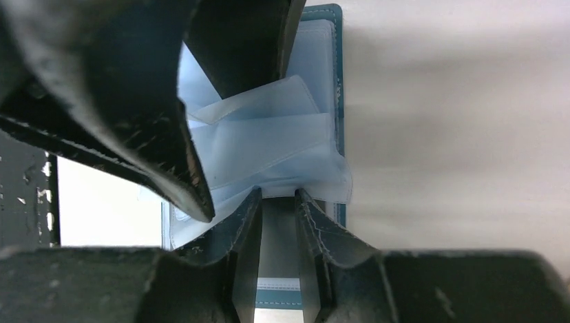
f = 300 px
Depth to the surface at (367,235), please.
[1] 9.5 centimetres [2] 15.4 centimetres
2
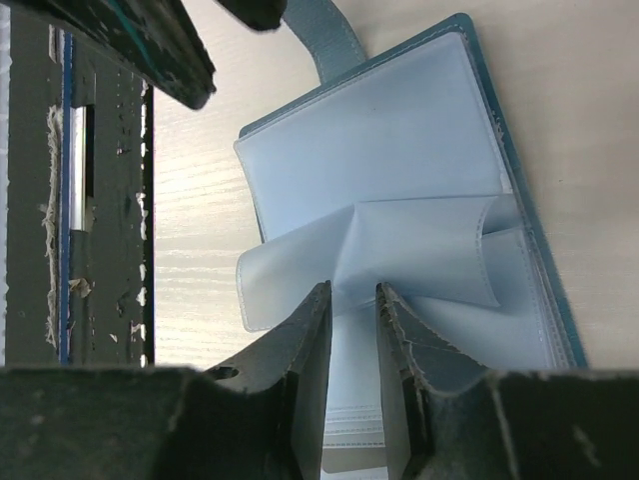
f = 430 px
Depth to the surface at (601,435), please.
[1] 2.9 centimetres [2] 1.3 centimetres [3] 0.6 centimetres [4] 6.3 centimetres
1
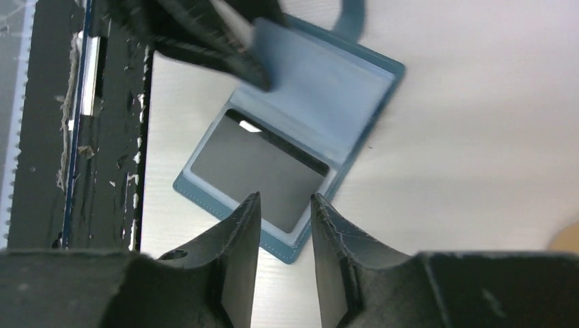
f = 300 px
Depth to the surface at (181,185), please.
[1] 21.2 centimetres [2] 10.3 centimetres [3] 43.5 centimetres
1
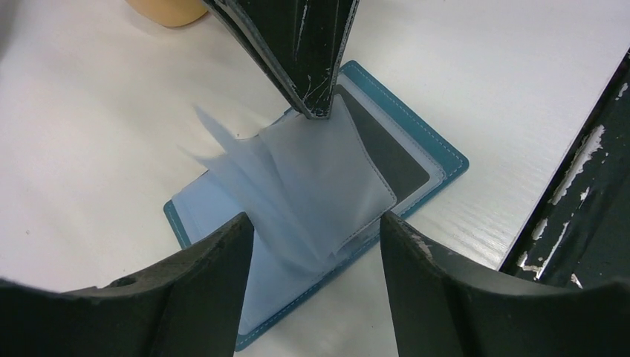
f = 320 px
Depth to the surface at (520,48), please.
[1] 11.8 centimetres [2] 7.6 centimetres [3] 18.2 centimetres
3
